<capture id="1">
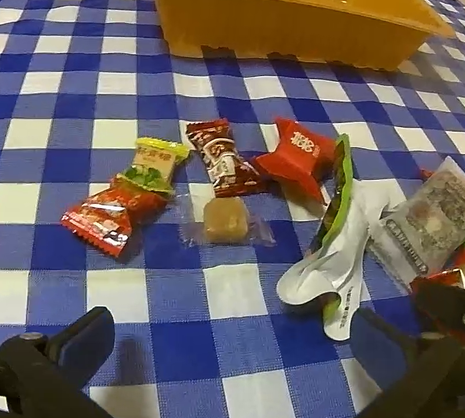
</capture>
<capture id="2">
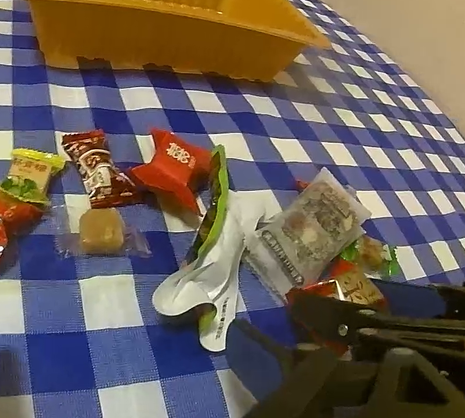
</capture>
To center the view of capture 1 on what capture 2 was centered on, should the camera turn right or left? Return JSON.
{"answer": "right"}
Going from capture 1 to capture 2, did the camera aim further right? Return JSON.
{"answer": "yes"}
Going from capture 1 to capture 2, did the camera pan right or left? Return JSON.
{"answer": "right"}
